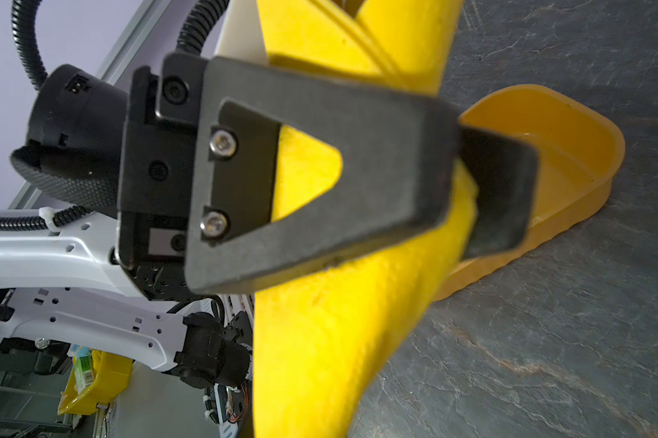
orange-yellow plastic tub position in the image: (x=555, y=153)
